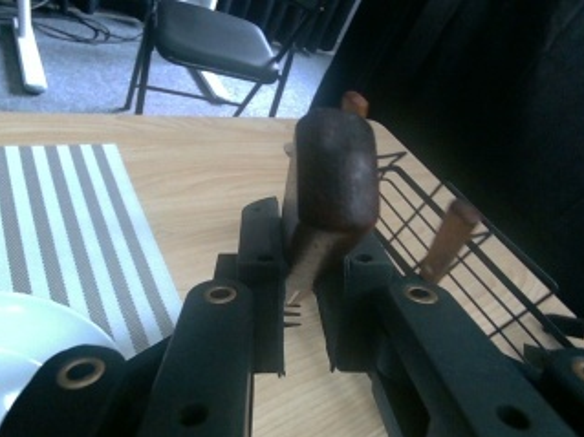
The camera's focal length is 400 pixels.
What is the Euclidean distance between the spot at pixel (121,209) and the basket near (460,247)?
Roughly 11.4 inches.
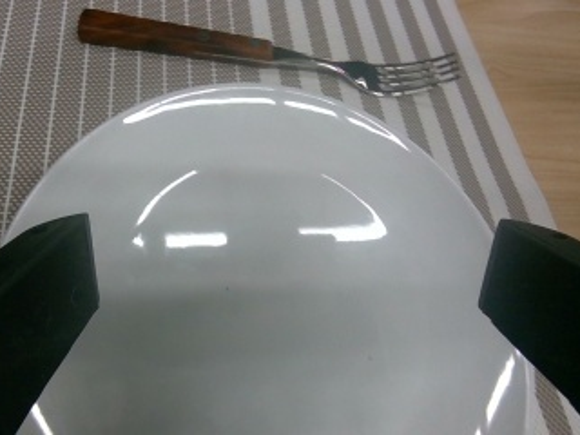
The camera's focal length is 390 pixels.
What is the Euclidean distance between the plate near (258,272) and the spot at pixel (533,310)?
Roughly 3.9 inches.
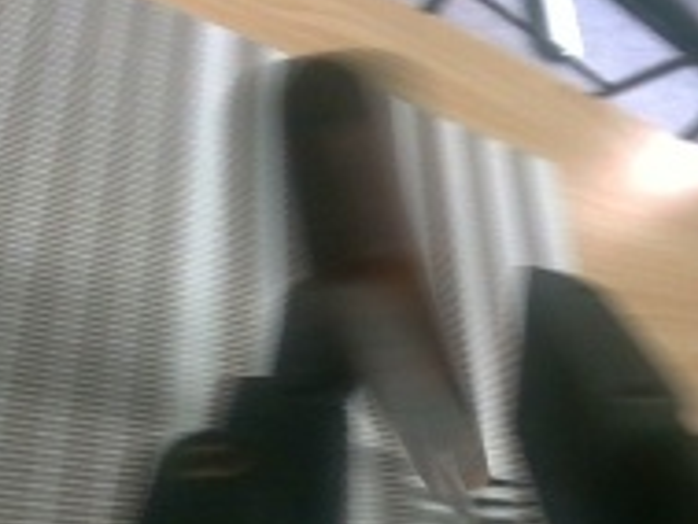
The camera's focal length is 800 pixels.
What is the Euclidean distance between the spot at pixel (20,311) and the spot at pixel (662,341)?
Roughly 9.2 inches.
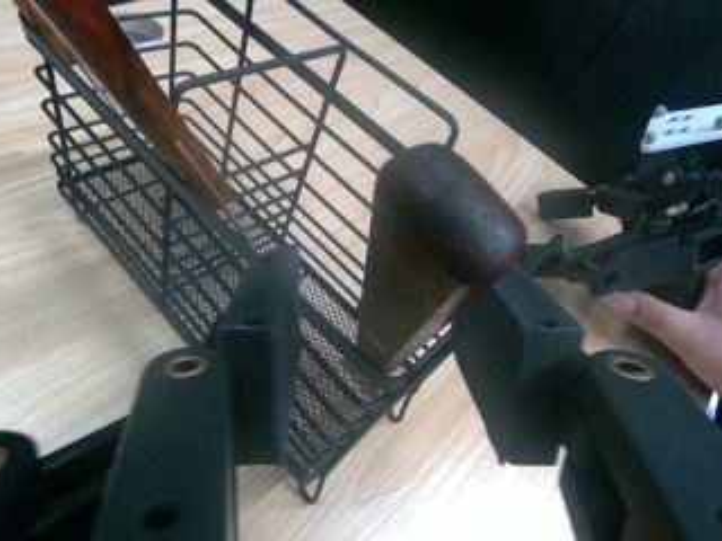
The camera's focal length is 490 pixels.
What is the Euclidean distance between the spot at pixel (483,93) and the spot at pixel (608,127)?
Roughly 12.9 inches.
